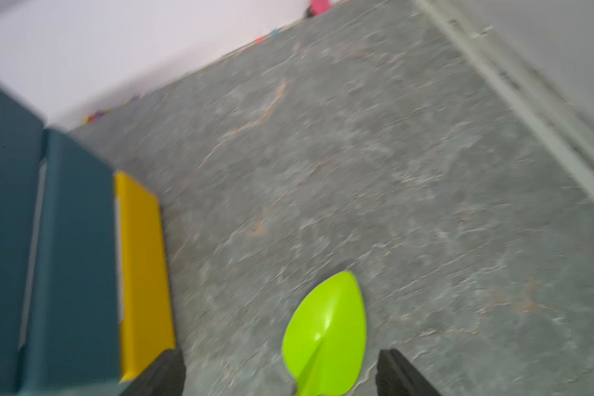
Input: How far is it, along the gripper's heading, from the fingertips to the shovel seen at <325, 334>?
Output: 11.9 centimeters.
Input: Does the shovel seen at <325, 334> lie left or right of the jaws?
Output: Looks like right.
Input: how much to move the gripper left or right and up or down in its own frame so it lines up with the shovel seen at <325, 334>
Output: Move the gripper 4.4 centimeters right and 12.1 centimeters down.
